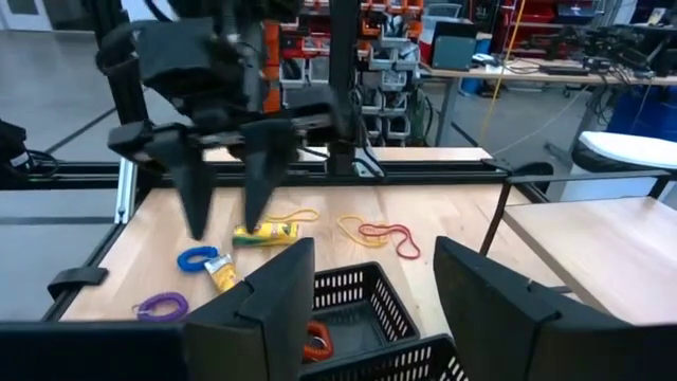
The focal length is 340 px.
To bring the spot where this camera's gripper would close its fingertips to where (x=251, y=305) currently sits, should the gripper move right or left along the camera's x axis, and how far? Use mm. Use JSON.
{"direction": "left", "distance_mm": 27}

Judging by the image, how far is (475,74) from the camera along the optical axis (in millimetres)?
2050

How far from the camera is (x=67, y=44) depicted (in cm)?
455.7

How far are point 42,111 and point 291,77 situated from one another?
8.343 ft

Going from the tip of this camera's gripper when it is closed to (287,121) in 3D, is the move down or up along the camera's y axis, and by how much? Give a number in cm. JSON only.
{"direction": "up", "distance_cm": 7.0}

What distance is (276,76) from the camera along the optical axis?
2265 millimetres

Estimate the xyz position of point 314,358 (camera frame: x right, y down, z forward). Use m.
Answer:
(-0.027, 0.173, 0.357)

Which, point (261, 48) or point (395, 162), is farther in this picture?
point (395, 162)

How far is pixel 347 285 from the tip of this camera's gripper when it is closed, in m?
0.319

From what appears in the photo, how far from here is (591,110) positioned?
2.578m

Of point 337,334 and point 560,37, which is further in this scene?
point 560,37

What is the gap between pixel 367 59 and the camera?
205.5 centimetres

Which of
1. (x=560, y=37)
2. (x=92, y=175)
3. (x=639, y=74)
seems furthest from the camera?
(x=560, y=37)

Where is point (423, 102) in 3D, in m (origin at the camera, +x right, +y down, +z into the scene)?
(0.677, -0.736, 2.793)

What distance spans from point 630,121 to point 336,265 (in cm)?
295.2

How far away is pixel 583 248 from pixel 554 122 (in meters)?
3.813

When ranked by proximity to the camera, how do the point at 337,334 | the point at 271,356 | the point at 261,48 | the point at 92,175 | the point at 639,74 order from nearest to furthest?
the point at 271,356
the point at 261,48
the point at 337,334
the point at 92,175
the point at 639,74

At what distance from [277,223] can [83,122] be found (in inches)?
127.52

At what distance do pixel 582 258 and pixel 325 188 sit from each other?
1.449 feet

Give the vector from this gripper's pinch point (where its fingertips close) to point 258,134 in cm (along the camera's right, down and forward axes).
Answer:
(-6.9, -5.9, 13.3)

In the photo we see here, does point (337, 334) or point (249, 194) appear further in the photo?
point (337, 334)

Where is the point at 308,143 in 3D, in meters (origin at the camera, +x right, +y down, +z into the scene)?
(-0.027, -0.041, 0.286)

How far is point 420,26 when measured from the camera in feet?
6.669

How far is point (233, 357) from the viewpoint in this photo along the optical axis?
0.154 feet

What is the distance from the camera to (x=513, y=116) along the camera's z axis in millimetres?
3601

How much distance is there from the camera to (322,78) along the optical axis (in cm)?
215.7

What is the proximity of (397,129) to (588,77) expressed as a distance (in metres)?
1.207
